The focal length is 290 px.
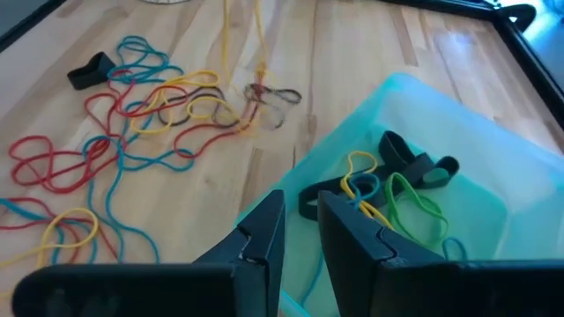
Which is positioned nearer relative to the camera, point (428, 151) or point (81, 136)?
point (81, 136)

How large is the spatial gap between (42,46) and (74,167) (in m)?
0.207

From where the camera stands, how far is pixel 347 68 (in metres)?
0.405

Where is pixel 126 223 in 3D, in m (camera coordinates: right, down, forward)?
(-0.128, 0.055, 0.236)

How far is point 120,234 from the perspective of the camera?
0.231 metres

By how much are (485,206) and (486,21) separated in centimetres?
45.2

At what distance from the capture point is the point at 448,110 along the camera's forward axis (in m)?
0.318

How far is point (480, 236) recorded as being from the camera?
270mm

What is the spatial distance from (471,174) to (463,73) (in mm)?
206

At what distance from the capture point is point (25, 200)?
236mm

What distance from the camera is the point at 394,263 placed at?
58 mm

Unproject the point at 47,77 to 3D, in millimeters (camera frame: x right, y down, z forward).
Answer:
(-265, -91, 323)

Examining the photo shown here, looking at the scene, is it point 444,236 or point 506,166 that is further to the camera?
point 506,166

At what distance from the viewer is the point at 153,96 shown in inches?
12.78

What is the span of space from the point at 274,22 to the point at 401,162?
1.000ft

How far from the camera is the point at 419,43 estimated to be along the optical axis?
47.2 centimetres

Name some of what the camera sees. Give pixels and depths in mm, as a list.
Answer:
- mint-green bin [466,140]: 321 mm

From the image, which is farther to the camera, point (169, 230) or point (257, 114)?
point (257, 114)
